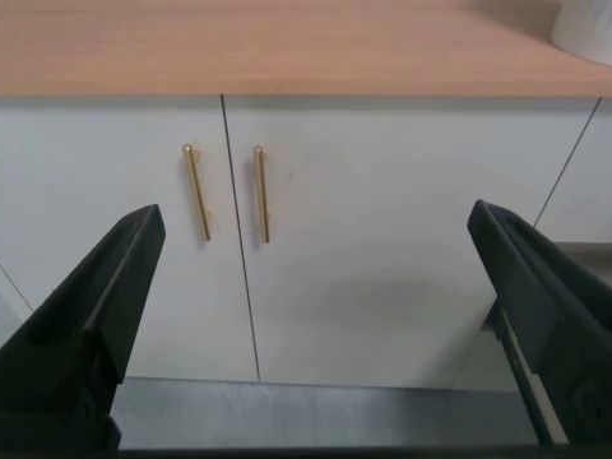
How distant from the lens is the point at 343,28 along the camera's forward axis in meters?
0.559

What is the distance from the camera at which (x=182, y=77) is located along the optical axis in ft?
1.370

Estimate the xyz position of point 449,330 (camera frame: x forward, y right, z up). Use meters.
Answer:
(0.757, 0.262, -0.186)

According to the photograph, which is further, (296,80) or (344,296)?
(344,296)

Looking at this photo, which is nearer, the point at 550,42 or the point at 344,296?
the point at 550,42

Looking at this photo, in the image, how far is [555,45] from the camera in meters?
0.504

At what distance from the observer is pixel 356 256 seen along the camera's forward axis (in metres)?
0.616

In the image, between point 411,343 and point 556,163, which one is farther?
point 411,343

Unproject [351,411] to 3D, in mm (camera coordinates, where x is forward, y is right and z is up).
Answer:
(965, 106, -430)

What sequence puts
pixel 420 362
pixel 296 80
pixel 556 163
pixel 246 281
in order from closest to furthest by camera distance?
pixel 296 80, pixel 556 163, pixel 246 281, pixel 420 362

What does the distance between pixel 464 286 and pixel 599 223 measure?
0.662 feet

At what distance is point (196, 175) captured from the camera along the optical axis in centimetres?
48.0

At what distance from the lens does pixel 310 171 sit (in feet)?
1.658

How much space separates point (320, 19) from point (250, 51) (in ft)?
0.542

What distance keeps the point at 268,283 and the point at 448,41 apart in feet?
1.398

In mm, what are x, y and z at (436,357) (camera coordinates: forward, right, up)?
(829, 262, -258)

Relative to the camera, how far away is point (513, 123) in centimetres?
46.4

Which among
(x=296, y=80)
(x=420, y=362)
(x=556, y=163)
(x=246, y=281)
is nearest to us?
(x=296, y=80)

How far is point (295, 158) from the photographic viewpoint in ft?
1.617

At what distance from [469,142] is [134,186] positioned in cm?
41.3

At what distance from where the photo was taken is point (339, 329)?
0.755 metres

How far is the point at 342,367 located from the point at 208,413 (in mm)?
354

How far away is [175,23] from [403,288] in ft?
1.720
